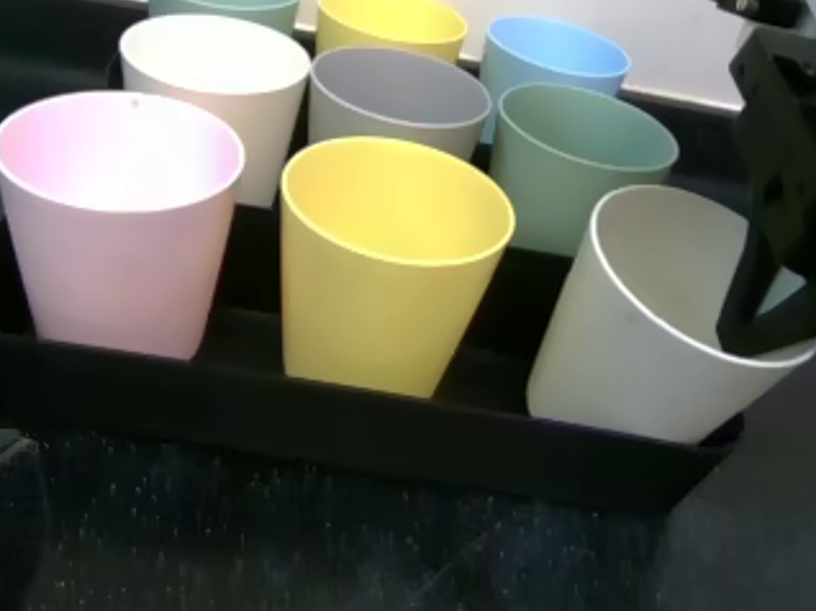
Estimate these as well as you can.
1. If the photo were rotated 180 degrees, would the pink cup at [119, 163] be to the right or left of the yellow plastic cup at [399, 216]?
right
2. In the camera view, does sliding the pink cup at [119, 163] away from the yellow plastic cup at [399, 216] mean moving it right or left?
left
